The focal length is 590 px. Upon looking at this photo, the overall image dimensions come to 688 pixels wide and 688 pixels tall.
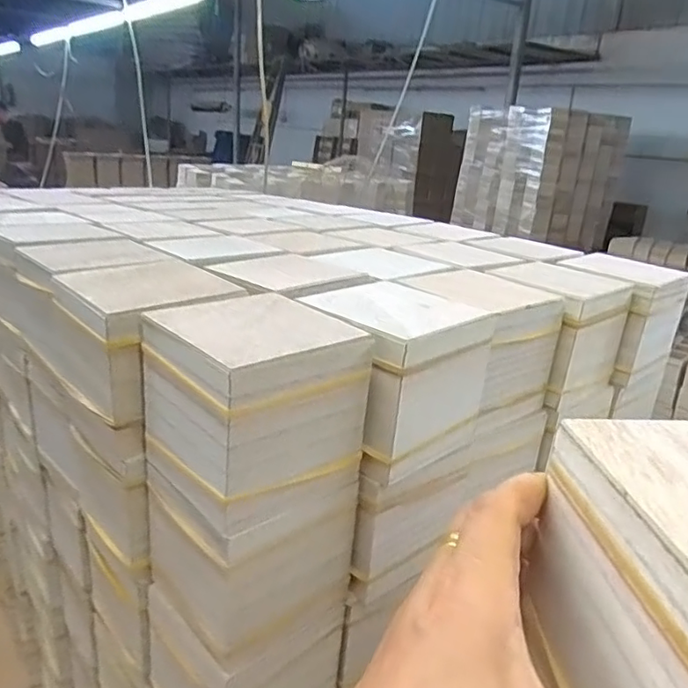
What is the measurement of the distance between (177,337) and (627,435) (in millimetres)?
198

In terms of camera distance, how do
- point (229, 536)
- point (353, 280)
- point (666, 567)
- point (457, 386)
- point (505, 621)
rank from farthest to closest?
point (353, 280) → point (457, 386) → point (229, 536) → point (505, 621) → point (666, 567)

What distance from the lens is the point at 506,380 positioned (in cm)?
40.3

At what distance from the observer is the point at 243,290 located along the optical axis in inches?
14.33

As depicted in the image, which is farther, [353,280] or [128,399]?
[353,280]

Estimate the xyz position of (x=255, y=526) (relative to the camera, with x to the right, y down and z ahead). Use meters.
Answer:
(-0.044, 0.092, 0.297)

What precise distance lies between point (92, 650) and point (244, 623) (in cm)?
24.2

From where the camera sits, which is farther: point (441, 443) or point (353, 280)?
point (353, 280)

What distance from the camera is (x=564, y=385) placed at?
446 millimetres

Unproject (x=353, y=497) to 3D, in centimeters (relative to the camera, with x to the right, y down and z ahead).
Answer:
(0.5, 8.9, 34.5)

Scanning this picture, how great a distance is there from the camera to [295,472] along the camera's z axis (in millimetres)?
302

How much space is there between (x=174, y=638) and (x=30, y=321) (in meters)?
0.257

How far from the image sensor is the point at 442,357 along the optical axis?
33.6cm

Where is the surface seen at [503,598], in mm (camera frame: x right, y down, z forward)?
(47, 74, 173)

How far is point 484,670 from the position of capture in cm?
15.9

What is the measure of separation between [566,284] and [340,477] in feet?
0.797

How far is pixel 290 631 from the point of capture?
0.336 meters

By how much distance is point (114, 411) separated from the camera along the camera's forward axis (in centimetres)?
33.2

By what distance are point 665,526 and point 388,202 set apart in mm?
2840

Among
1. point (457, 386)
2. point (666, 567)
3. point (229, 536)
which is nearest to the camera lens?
point (666, 567)

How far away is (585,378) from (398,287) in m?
0.182

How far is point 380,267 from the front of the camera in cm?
46.2
